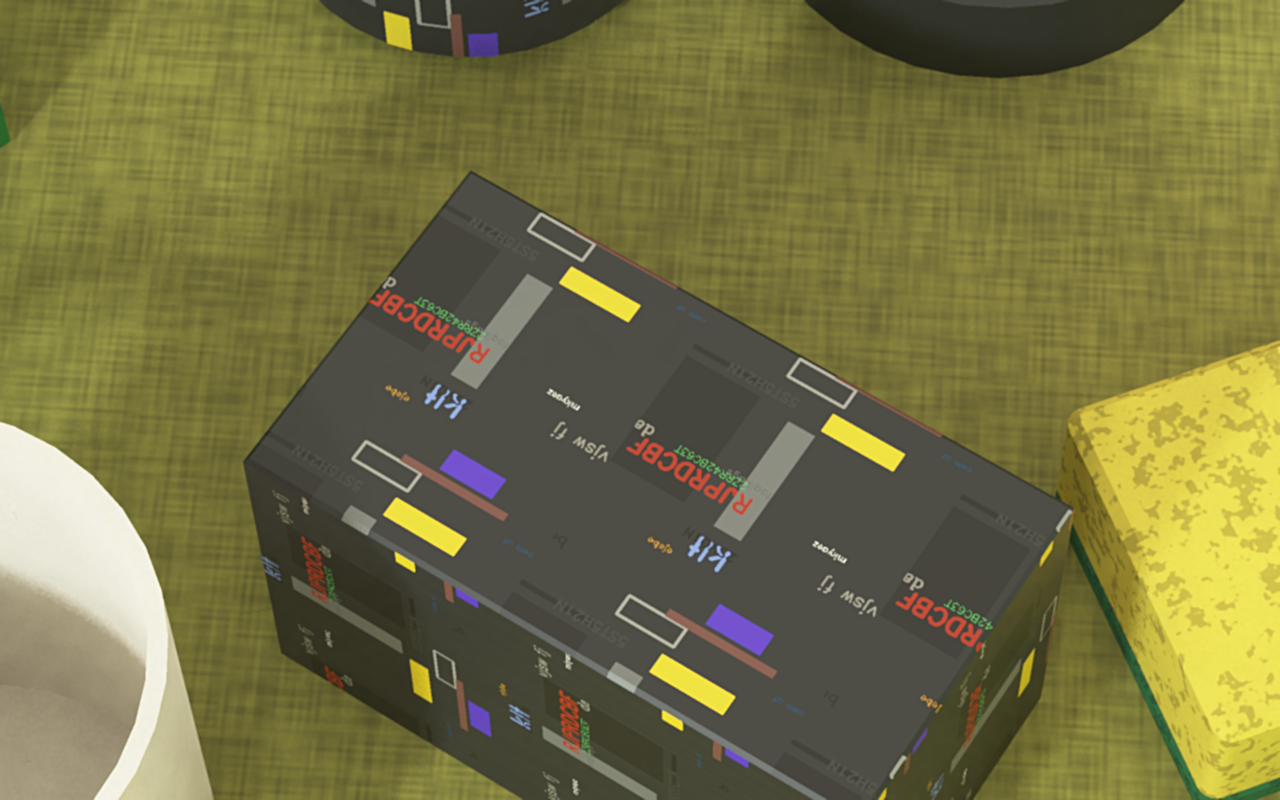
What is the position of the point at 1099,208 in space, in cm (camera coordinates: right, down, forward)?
(8.5, -3.5, 78.7)

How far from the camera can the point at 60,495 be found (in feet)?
2.153

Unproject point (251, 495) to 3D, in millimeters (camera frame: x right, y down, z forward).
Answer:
(-63, 16, 690)

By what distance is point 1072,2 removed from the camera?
78.1 cm

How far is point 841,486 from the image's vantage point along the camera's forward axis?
2.218 feet

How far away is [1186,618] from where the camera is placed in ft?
2.327

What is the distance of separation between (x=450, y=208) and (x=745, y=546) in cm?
7.9

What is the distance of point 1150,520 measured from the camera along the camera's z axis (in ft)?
2.355

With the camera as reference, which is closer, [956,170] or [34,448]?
[34,448]

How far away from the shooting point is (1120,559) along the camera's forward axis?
0.723 metres

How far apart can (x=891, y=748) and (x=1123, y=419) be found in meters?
0.099

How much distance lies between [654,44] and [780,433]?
0.476ft

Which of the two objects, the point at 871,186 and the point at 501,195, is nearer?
the point at 501,195

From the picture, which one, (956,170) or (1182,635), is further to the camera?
(956,170)

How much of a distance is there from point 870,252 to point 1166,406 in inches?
3.06

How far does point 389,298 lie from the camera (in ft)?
2.274

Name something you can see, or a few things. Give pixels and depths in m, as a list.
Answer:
- box (642, 539): 0.672 m

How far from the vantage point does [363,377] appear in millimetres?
686
